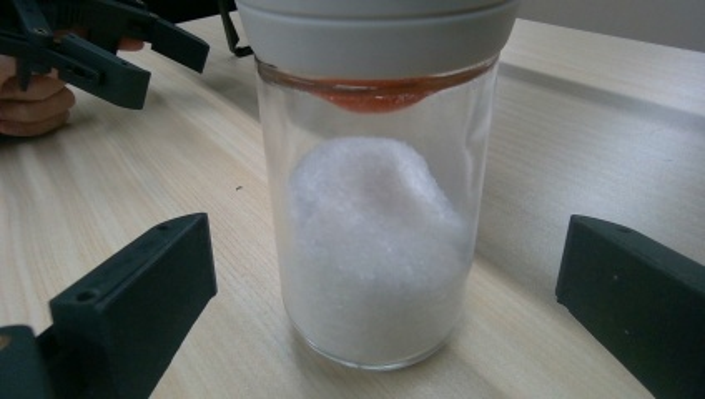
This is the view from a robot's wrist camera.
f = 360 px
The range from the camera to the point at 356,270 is 109 mm.
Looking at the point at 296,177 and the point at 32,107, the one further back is the point at 32,107.
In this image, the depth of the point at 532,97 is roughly 302 mm.
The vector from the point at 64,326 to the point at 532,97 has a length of 332 mm.
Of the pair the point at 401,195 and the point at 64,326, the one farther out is the point at 401,195.
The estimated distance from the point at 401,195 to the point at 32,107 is 299 mm.
